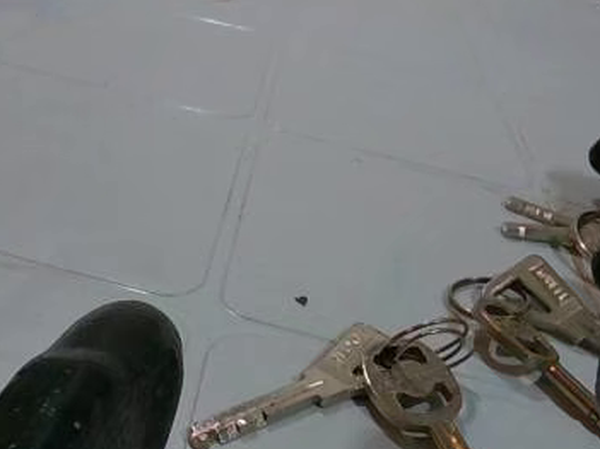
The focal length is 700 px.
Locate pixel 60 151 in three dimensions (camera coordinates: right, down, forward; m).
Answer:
(-0.076, -0.023, 0.228)

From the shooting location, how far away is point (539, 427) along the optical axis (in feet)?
0.48

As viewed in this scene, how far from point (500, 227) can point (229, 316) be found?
0.10 metres

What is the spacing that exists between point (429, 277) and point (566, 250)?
0.178 feet

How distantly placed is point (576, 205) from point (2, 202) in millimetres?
183

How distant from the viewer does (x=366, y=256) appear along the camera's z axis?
19.6 centimetres

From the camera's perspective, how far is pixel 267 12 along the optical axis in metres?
0.39

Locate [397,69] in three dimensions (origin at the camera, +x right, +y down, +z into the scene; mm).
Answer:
(47, -74, 335)

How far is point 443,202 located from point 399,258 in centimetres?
4.1

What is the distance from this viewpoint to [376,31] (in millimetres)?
382

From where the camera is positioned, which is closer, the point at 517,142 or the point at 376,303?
the point at 376,303

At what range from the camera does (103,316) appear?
9.3 centimetres

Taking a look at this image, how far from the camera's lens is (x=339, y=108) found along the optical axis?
285 mm

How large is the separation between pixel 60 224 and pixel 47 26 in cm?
16.6

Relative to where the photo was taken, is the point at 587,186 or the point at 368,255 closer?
the point at 368,255

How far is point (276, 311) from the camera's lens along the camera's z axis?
171 mm

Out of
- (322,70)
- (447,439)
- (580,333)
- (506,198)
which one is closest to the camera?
(447,439)

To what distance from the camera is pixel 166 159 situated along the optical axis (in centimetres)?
23.1

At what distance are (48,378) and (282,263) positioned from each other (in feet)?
0.39

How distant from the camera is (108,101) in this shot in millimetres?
263

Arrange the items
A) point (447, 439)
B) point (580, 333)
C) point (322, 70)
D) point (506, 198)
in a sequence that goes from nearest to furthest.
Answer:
point (447, 439) → point (580, 333) → point (506, 198) → point (322, 70)

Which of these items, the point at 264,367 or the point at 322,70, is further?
the point at 322,70

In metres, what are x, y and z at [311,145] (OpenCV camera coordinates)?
(0.005, -0.028, 0.251)
